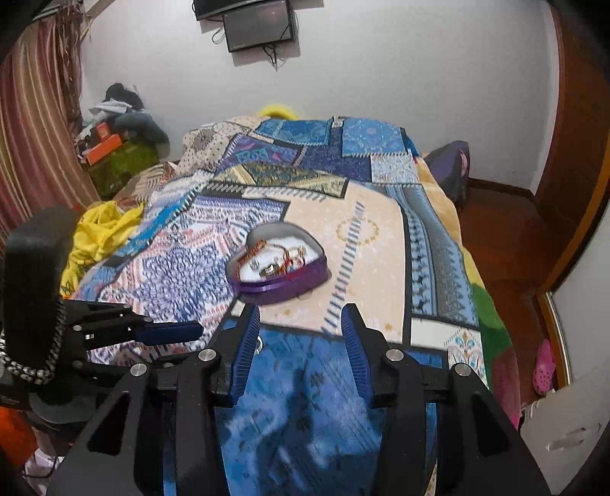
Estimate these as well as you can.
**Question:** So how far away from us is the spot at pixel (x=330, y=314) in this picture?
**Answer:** 20.3 centimeters

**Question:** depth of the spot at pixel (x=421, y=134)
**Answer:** 120.3 centimeters

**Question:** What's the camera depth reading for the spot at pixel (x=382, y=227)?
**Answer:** 28.0 centimeters

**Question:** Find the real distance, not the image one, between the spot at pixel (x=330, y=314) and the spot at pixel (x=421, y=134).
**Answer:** 148.7 centimeters

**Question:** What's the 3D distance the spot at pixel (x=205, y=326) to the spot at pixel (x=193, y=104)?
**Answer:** 164.7 centimeters

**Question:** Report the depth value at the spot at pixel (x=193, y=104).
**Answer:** 127.6 centimeters

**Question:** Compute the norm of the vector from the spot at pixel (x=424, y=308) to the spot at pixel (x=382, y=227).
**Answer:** 12.4 centimeters

